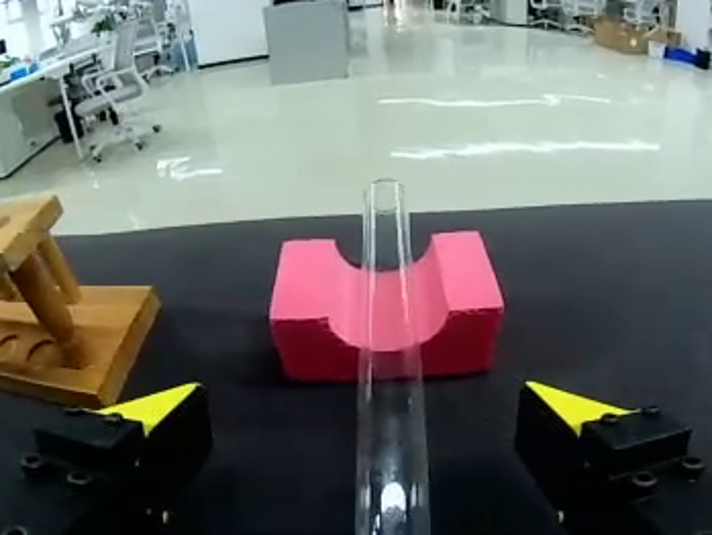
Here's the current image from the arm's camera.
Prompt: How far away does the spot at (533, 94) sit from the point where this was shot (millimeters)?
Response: 2973 millimeters

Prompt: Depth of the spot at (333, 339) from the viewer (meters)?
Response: 0.147 meters

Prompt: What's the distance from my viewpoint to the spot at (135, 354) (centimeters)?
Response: 17.7 centimeters

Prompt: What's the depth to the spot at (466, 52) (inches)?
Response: 156.6 inches

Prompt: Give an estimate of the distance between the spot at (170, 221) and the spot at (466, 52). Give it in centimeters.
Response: 354.9 centimeters

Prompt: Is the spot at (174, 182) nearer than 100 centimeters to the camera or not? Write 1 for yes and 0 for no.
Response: 0

